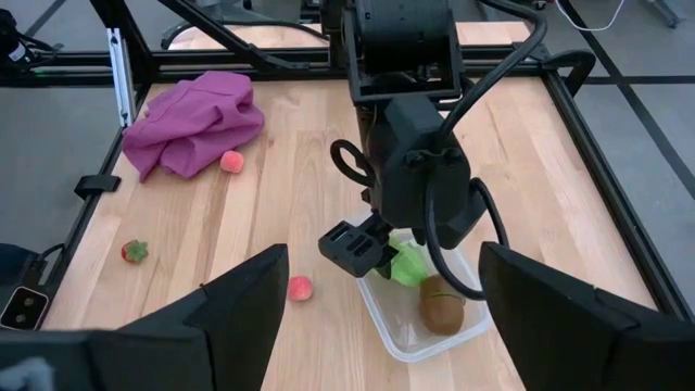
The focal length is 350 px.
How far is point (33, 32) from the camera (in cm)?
224.0
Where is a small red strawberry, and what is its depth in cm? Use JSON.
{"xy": [134, 250], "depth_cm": 43.8}
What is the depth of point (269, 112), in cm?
60.0
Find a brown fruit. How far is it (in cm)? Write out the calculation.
Position in the image: (440, 308)
Opposite edges: (420, 314), (463, 314)
Size in pixels = 463 - 420 = 43 px
True size ≈ 4.4 cm
Depth = focal length × true size / size in pixels = 350 × 4.4 / 43 = 35.8 cm
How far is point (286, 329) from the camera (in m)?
0.400
